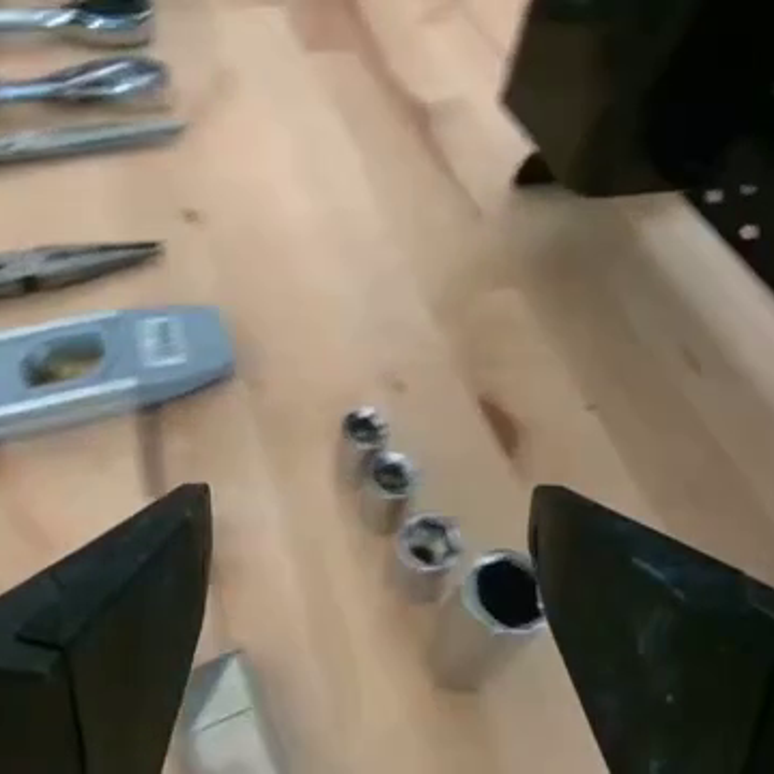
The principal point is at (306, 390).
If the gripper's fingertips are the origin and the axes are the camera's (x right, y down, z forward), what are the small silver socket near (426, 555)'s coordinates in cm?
(2.5, 3.2, 10.3)
